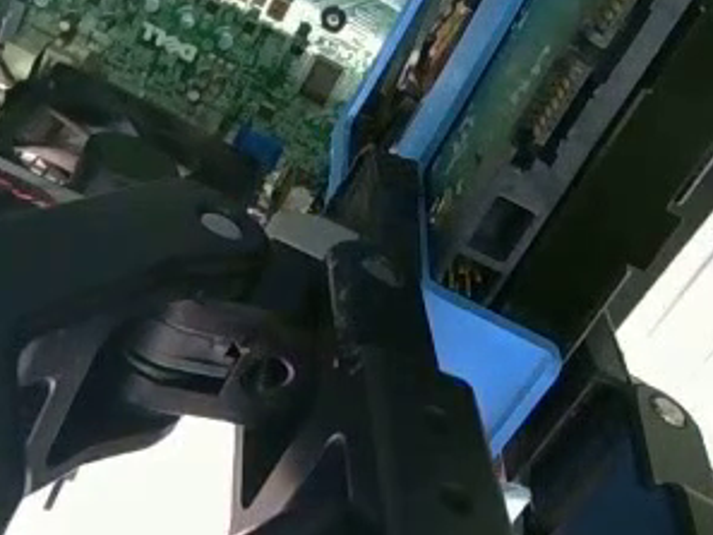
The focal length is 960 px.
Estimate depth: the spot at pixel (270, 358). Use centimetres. 10.8cm
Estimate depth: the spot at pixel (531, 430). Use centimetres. 13.5cm
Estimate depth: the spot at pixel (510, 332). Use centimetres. 12.2cm
